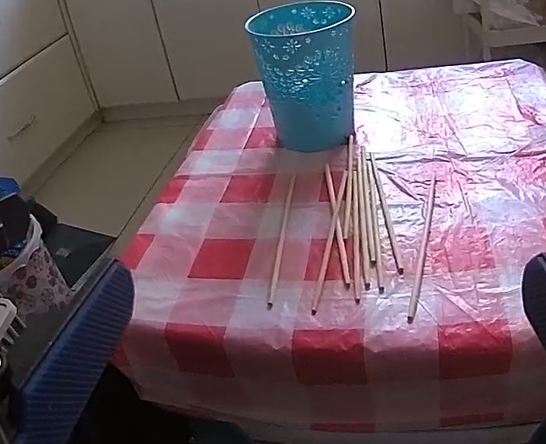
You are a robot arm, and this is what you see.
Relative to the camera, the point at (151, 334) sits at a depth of 39.7 centimetres.
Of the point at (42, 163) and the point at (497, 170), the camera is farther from the point at (42, 163).
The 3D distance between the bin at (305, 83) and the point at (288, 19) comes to 11.9 centimetres.
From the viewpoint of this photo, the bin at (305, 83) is 51.1 centimetres away.
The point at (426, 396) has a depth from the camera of 34.7 centimetres.
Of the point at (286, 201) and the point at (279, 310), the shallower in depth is the point at (279, 310).
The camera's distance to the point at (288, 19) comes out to 56.9 centimetres.
